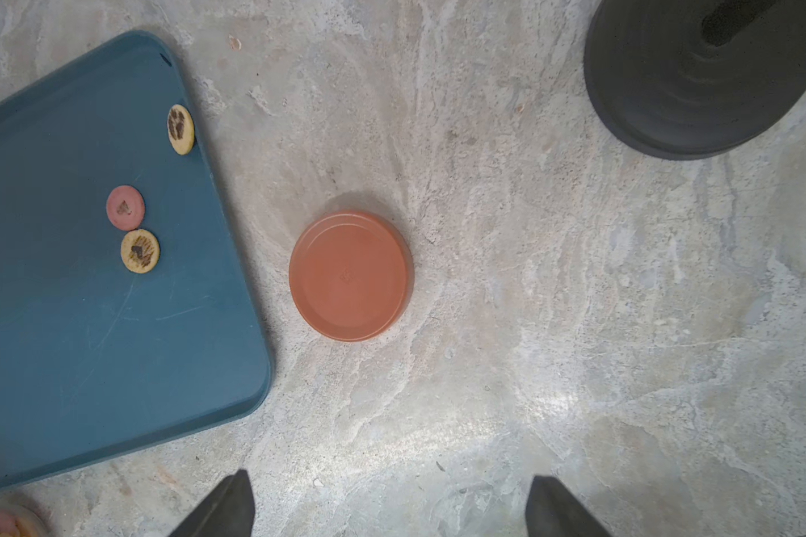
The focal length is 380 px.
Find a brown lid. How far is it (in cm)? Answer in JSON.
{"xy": [350, 270], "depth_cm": 25.5}
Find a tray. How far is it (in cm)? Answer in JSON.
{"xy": [119, 360], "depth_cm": 30.3}
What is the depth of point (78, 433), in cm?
31.7
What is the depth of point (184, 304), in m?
0.29
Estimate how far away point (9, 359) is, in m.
0.32
